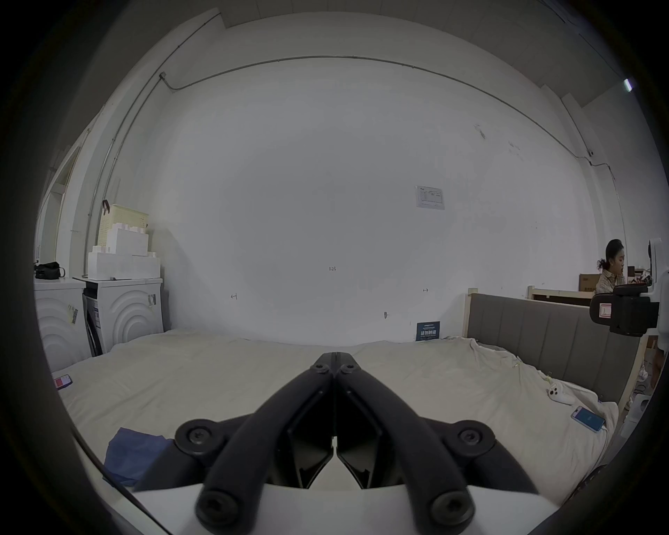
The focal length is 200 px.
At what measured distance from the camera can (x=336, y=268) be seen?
1.198 meters

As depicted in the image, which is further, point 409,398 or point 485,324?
point 485,324

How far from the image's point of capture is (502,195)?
4.007 feet

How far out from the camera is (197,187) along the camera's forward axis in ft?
3.941

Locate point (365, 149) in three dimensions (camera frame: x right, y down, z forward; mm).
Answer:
(213, -835, 1224)

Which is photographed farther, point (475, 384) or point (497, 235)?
point (497, 235)

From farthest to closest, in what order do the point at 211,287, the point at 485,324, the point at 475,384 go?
the point at 211,287
the point at 485,324
the point at 475,384

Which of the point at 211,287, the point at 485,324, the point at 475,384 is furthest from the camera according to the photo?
the point at 211,287

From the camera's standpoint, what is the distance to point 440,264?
1.207m

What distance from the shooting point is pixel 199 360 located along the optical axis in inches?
27.61

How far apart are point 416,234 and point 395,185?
360 millimetres

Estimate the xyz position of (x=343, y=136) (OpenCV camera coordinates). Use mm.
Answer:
(60, -960, 1228)

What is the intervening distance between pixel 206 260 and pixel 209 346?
59.8 cm

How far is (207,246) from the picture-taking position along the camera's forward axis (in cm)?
118.9

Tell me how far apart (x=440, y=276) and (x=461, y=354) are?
0.551m

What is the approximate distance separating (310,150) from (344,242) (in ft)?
2.304

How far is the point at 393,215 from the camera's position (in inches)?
47.73

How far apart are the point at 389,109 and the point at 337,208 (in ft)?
3.332

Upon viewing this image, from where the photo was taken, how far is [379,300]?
3.922 ft

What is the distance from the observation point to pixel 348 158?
122.2 centimetres

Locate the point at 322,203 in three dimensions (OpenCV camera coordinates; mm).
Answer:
(-80, -411, 1210)

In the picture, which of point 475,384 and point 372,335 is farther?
point 372,335

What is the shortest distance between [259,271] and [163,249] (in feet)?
2.944
